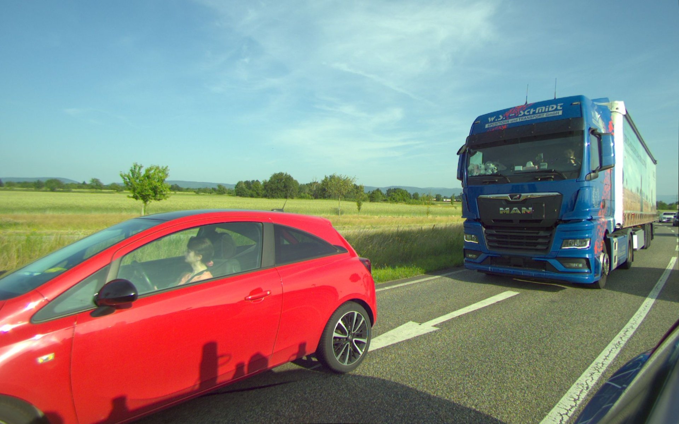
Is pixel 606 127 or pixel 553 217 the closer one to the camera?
pixel 553 217

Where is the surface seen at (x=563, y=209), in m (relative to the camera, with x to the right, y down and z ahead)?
(4.16, 0.03, 6.38)

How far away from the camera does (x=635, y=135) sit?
31.3ft

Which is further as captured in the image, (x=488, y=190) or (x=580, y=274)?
(x=488, y=190)

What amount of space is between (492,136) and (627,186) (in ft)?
12.2

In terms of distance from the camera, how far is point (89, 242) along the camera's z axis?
2.98 m

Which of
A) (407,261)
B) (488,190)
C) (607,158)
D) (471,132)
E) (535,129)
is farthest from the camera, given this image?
(407,261)

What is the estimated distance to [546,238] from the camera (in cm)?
656

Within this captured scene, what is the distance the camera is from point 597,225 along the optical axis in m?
6.30

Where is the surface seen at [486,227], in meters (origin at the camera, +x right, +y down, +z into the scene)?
(3.39, 0.42, 7.87)

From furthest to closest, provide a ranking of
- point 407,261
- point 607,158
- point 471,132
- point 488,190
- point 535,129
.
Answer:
1. point 407,261
2. point 471,132
3. point 488,190
4. point 535,129
5. point 607,158

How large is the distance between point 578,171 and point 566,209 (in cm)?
69

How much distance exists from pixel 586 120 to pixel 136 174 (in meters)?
26.2

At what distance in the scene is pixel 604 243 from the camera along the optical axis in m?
6.68

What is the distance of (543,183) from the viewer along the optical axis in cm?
660

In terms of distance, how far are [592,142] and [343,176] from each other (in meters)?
26.1

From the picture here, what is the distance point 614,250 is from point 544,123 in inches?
125

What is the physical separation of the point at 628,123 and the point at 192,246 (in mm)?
10290

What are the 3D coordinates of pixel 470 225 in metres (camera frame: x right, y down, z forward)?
(2.97, 0.36, 7.67)

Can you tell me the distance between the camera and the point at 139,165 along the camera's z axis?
83.0 ft

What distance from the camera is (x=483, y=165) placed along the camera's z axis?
7.56 metres

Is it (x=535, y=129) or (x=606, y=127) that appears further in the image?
(x=606, y=127)

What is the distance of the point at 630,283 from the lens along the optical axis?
7.23 m
